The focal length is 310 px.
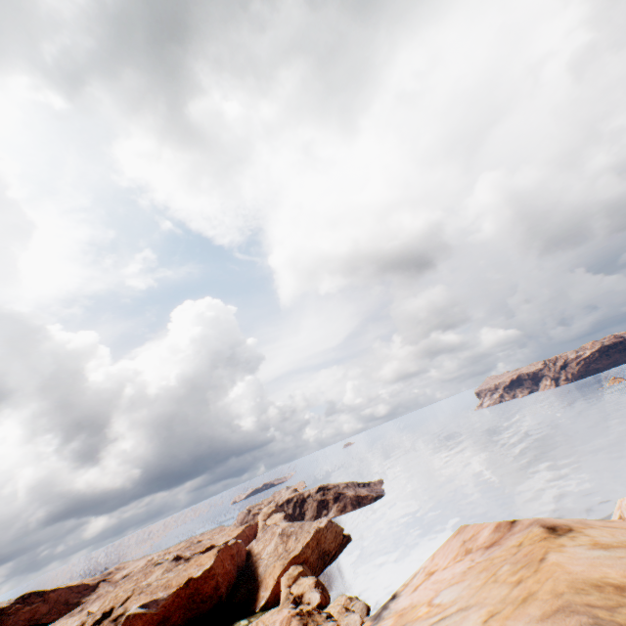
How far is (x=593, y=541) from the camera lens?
3.80 meters

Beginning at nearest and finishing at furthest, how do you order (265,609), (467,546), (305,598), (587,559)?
(587,559)
(467,546)
(305,598)
(265,609)

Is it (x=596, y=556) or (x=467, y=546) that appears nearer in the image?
(x=596, y=556)

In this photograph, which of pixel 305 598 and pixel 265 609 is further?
pixel 265 609

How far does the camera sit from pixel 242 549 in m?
78.9

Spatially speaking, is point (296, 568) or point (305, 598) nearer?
point (305, 598)

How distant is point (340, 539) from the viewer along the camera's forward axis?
71.2 m

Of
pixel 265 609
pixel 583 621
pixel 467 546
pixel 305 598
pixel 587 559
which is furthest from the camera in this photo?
pixel 265 609

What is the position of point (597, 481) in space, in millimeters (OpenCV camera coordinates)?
(51745, 30727, 57000)

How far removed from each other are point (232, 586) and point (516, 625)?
3464 inches

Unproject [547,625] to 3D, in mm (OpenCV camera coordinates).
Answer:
(1748, 2332, 2336)

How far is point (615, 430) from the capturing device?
253 feet

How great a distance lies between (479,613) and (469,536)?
3.90 m

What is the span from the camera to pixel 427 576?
6344 millimetres

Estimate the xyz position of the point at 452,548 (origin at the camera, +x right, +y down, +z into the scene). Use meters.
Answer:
(2.97, 5.01, 6.67)

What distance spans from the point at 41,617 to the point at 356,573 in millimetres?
74625

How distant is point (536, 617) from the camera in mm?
2508

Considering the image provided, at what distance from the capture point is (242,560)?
77250mm

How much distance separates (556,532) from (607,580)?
1723mm

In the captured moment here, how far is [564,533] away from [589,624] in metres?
2.65

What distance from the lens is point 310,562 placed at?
2527 inches

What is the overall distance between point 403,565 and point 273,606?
2477 cm

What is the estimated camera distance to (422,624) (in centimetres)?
399
